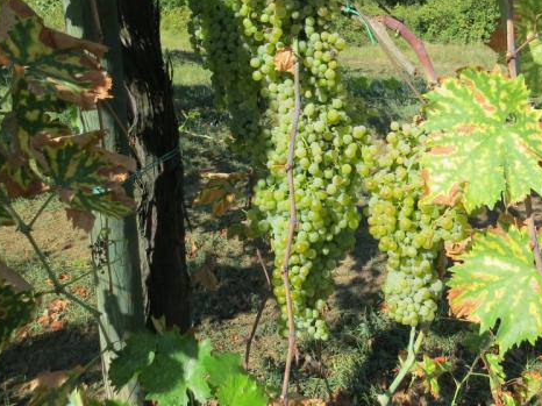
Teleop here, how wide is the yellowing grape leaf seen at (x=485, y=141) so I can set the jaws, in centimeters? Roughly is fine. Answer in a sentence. A grasp on the yellowing grape leaf seen at (x=485, y=141) requires a jaw opening of about 12 cm.
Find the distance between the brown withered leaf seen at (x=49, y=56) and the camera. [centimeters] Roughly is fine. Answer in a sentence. From where the picture was taken, the brown withered leaf seen at (x=49, y=56) is about 71 cm away.
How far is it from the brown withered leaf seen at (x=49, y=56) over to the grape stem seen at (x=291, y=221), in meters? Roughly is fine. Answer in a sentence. The brown withered leaf seen at (x=49, y=56) and the grape stem seen at (x=291, y=221) are 0.29 m apart.
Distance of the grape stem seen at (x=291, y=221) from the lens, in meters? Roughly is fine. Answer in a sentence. From the viewpoint of this photo, the grape stem seen at (x=291, y=221) is 0.86 m away.
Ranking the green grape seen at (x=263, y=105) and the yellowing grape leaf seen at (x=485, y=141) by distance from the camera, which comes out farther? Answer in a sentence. As for the green grape seen at (x=263, y=105) and the yellowing grape leaf seen at (x=485, y=141), the farther away is the green grape.
